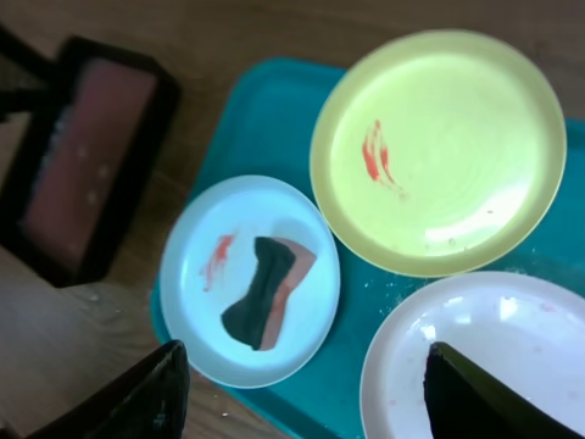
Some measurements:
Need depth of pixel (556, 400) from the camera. 26.1 cm
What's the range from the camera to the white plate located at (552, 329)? 26.6 cm
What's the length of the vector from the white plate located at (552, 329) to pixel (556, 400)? 4.7 cm
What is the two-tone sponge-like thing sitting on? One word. plate
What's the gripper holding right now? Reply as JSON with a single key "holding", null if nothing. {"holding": null}
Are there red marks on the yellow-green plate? Yes, red smears.
